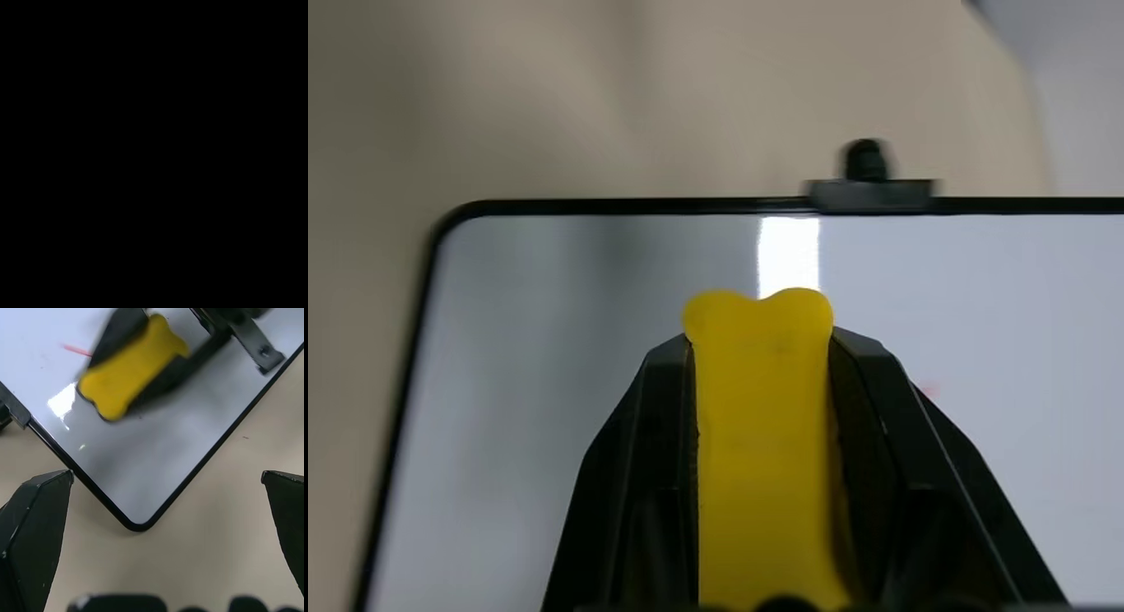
please estimate depth for the eraser at (130, 367)
Give it in centimetres. Leave out the unit. 15.4
Can you tell me whether the point at (48, 523) or the point at (34, 330) is closer to the camera? point at (48, 523)
Estimate depth: the point at (156, 480). Give it in centimetres. Leave out the unit. 17.4
The point at (67, 383) — depth (centimetres)? Leave out the unit. 16.4
Depth of the point at (84, 474) from the viewer (centimetres)? Leave out the unit. 16.0
